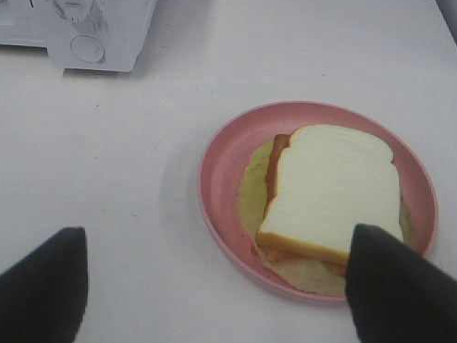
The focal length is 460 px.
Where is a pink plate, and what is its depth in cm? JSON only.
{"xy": [225, 159], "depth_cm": 45.2}
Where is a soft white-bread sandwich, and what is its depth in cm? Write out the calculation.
Pixel: (332, 177)
Opposite edges: (268, 182), (398, 207)
Span in the image = √((398 - 268)² + (207 - 182)²) = 132 px
Real span ≈ 10.6 cm
Distance = focal length · real span / span in the image = 460 · 10.6 / 132 = 36.9 cm
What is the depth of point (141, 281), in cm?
37.6
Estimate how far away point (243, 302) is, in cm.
36.6
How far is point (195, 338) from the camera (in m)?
0.347
